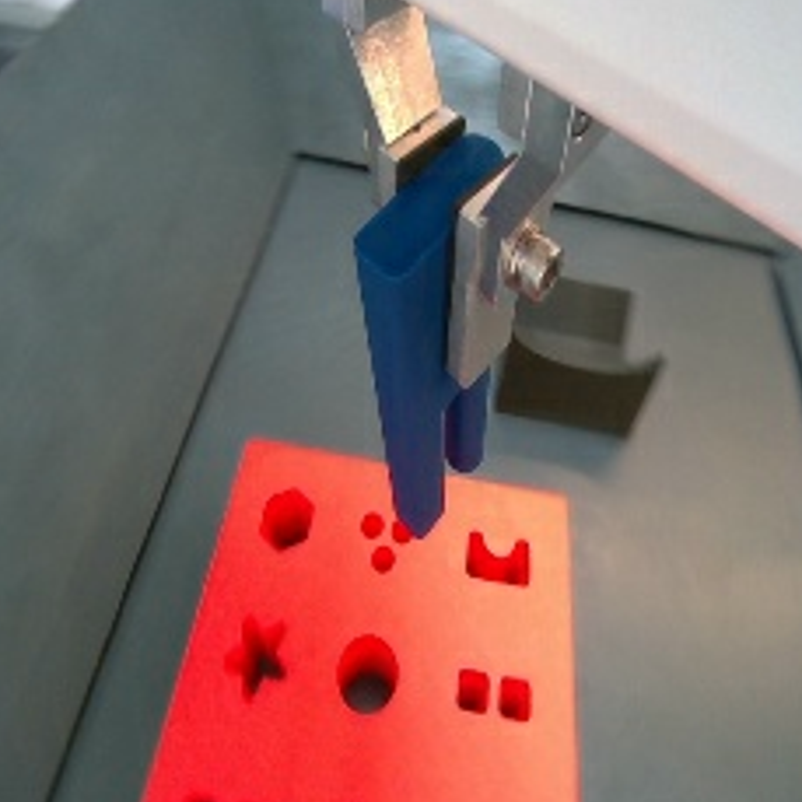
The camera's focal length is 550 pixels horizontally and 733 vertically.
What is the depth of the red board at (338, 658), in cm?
32.7
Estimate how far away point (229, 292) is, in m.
0.51
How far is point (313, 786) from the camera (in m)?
0.29
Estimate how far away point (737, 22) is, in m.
0.06
